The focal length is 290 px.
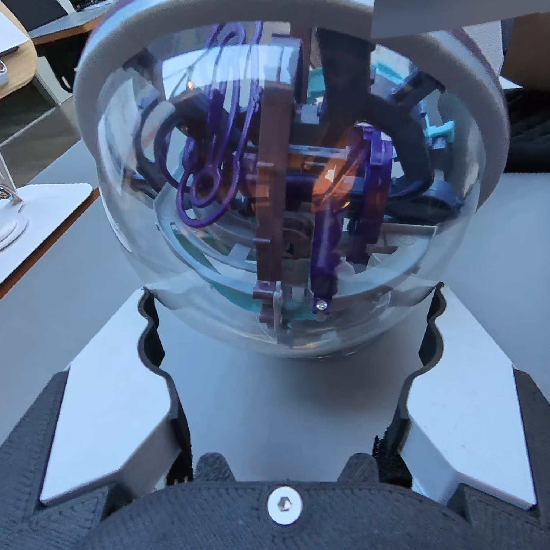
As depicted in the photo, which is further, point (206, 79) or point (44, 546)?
point (206, 79)

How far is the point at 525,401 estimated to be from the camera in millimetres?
65

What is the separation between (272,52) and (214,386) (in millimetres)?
179

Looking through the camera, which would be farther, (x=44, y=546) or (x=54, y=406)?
(x=54, y=406)

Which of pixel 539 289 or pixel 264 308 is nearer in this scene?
pixel 264 308

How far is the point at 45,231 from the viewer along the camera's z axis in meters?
0.38

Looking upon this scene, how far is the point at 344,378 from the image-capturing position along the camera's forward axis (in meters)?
0.17

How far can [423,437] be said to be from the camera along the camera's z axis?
0.06 metres

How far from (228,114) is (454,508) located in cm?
10.4

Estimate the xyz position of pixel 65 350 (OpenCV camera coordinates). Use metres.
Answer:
(-0.171, 0.064, 0.248)

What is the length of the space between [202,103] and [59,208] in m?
0.42

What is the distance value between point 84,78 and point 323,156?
0.07 metres

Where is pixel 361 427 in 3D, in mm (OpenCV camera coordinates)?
(49, 86, 153)

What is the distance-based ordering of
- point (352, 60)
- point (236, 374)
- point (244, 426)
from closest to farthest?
1. point (352, 60)
2. point (244, 426)
3. point (236, 374)

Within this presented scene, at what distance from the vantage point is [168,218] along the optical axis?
0.326ft

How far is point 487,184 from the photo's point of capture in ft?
0.32

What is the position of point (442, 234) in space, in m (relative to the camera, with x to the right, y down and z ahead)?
(0.056, -0.013, 0.095)

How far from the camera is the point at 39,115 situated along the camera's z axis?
414.7 cm

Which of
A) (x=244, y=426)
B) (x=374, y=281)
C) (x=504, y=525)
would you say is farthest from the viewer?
(x=244, y=426)

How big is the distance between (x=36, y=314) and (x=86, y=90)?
27.6 cm

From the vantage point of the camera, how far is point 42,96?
4295 millimetres

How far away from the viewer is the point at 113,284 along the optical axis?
28.9 centimetres

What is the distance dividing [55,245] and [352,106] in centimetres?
39.3
